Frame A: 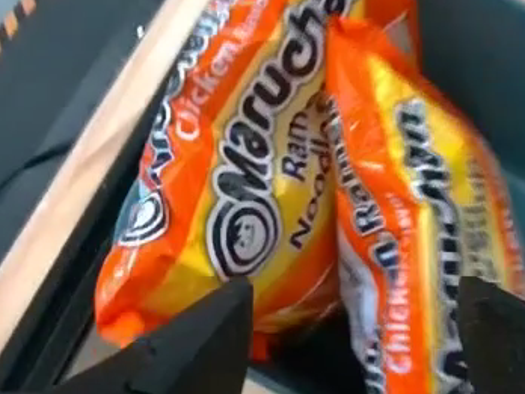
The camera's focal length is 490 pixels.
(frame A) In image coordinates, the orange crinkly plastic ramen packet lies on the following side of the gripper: right.
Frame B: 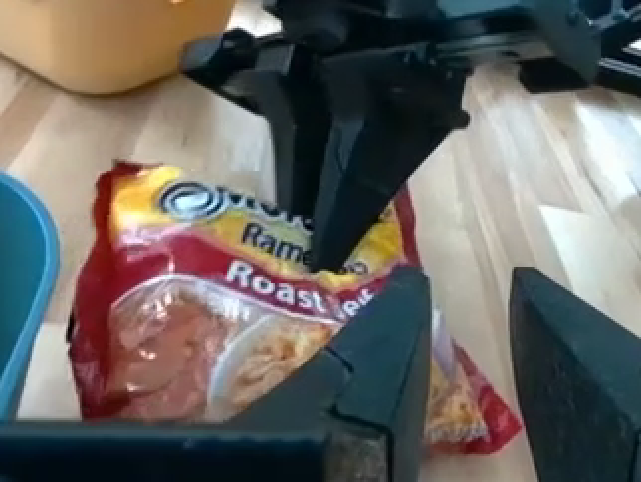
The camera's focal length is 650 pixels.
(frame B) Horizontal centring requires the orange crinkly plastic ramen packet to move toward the right.
